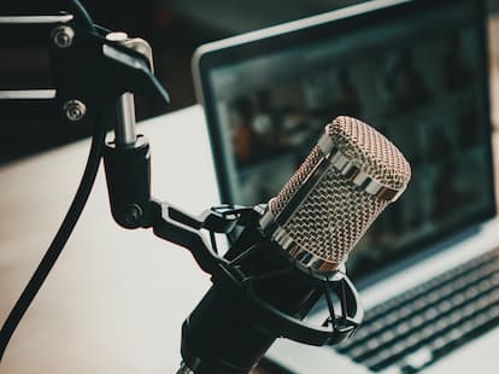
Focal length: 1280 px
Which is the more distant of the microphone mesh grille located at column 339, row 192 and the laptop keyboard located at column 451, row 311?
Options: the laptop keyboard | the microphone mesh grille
the laptop keyboard

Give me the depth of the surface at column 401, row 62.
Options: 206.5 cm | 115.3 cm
115.3 cm

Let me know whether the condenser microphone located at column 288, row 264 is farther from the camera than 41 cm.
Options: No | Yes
Yes

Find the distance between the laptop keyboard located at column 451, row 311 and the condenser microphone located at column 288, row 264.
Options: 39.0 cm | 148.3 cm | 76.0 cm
39.0 cm

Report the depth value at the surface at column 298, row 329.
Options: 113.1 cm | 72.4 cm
72.4 cm

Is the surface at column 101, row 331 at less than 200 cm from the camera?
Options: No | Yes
Yes

